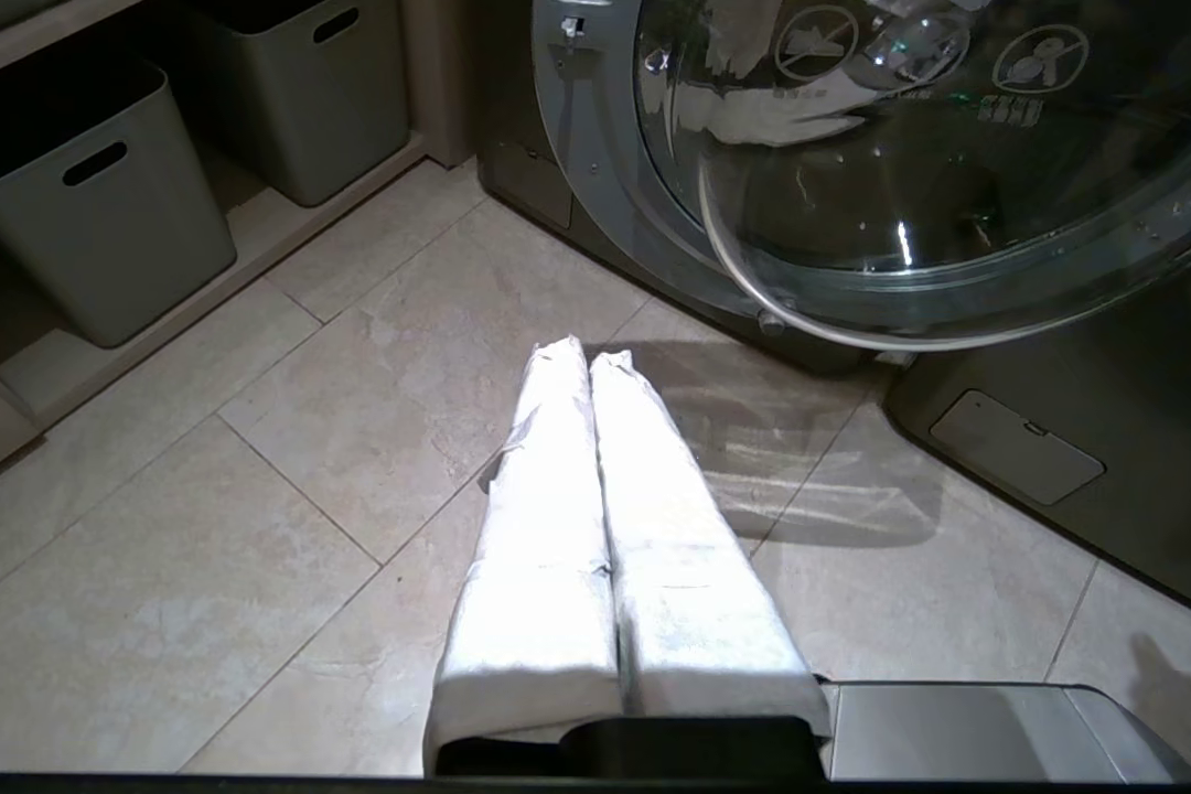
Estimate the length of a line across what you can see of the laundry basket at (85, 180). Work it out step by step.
True size ≈ 24.9 cm
Endpoints: (0, 242), (178, 113)
Size in pixels = √((178 − 0)² + (242 − 113)²) = 220 px
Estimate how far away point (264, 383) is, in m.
1.04
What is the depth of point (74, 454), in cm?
97.7
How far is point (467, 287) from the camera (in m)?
1.14
